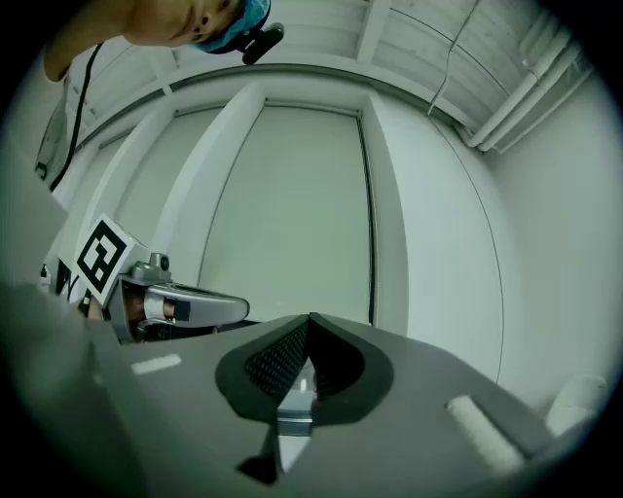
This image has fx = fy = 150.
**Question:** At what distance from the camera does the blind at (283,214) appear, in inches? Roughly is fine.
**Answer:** 24in.

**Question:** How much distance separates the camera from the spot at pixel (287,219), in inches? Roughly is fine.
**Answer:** 24in.

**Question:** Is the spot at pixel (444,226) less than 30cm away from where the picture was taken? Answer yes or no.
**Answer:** No.

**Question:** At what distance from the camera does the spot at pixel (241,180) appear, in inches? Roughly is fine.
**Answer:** 25in.

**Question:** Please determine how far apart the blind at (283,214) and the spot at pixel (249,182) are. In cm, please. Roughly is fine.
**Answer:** 25cm.

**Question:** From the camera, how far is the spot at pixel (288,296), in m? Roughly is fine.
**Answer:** 0.54m.

